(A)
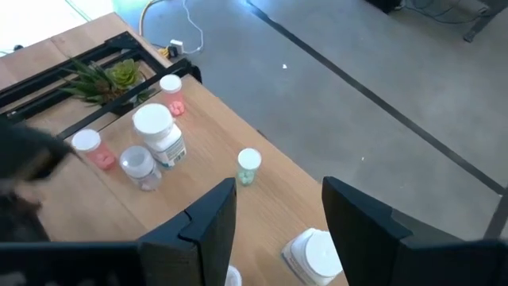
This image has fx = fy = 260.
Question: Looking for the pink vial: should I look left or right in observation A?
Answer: left

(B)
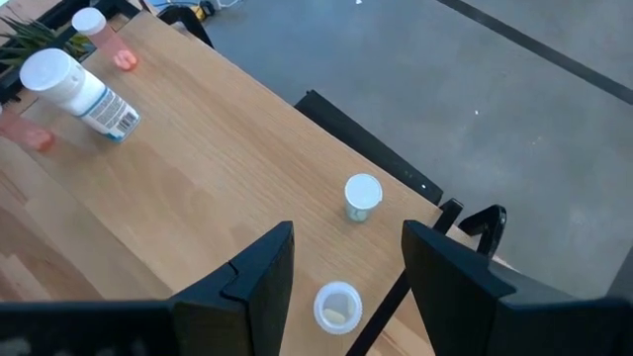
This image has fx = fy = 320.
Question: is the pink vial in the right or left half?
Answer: left

